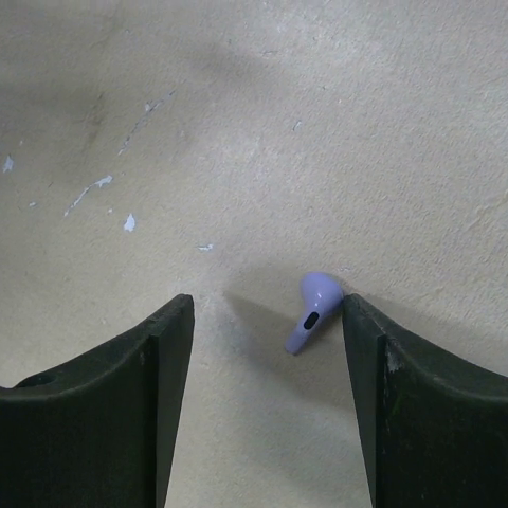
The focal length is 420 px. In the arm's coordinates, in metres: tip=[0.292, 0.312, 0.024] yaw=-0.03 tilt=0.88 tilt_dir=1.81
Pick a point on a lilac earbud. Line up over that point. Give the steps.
Lilac earbud: at (322, 293)
Spot straight below the gripper: (277, 299)
Offset right in the image ≈ 0.019 m
Offset up in the image ≈ 0.004 m
Image right, in the arm's axes = (cos(yaw), sin(yaw)) = (cos(-0.03), sin(-0.03)) = (1.000, -0.030)
Image up, in the arm's axes = (-sin(yaw), cos(yaw)) = (0.030, 1.000)
Move = offset right · image right + offset up · image up = 0.019 · (1.000, -0.030) + 0.004 · (0.030, 1.000) = (0.019, 0.003) m
Goal = tip + move = (0.292, 0.312) + (0.019, 0.003) = (0.311, 0.315) m
Length of the move = √(0.019² + 0.003²) = 0.019 m
Lined up before moving (within 0.02 m)? 0.019 < 0.02, so yes
